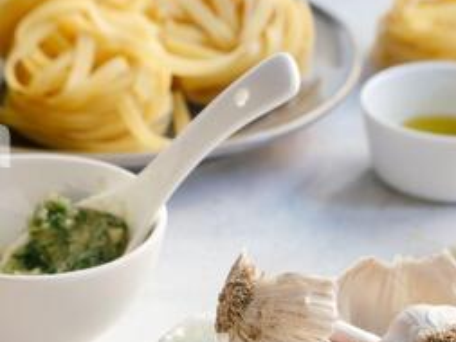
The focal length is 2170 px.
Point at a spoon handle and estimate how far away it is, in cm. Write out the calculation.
Pixel: (209, 135)
Endpoints: (128, 213), (292, 58)
Size in the image = √((292 - 128)² + (213 - 58)²) = 226 px
Real size ≈ 7.8 cm
Depth = focal length · real size / size in the image = 2170 · 7.8 / 226 = 74.9 cm
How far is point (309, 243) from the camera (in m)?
0.851
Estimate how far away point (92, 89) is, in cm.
86.3
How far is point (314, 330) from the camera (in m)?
0.687
